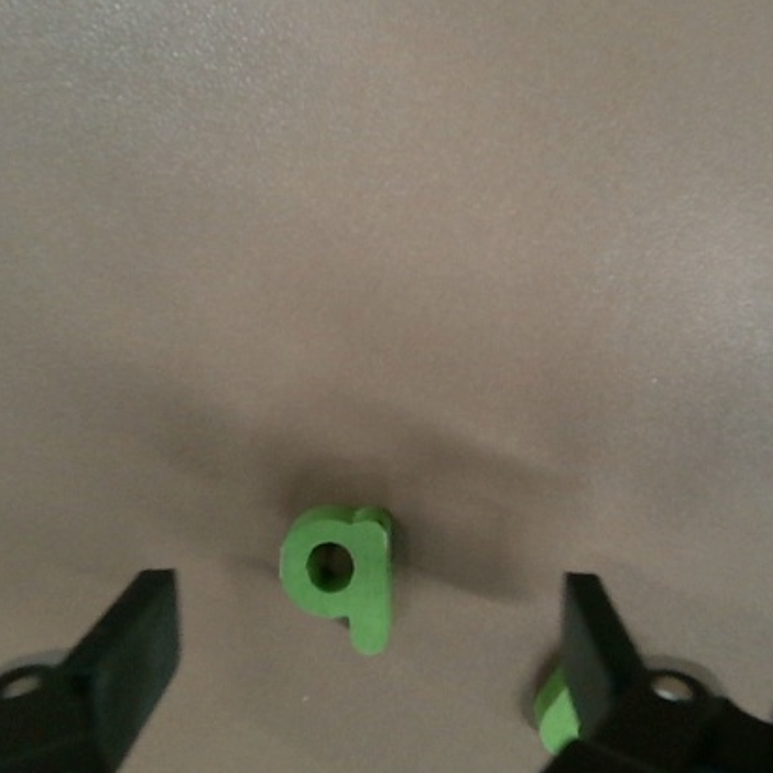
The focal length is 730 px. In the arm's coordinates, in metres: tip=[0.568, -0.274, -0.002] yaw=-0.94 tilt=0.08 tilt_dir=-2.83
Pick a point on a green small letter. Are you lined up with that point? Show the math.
Green small letter: at (336, 569)
Going straight down, the gripper lands at: (369, 620)
Error right in the image ~ -0.007 m
Error up in the image ~ 0.010 m
Image right, in the arm's axes = (cos(yaw), sin(yaw)) = (cos(-0.94), sin(-0.94)) = (0.590, -0.808)
Image up, in the arm's axes = (-sin(yaw), cos(yaw)) = (0.808, 0.590)
Move = error right * image right + error up * image up = -0.007 * (0.590, -0.808) + 0.010 * (0.808, 0.590) = (0.004, 0.012) m
Target = tip + move = (0.568, -0.274) + (0.004, 0.012) = (0.572, -0.262) m
Length of the move = sqrt(0.004**2 + 0.012**2) = 0.013 m
Lined up (within 0.02 m)? 0.013 < 0.02, so yes
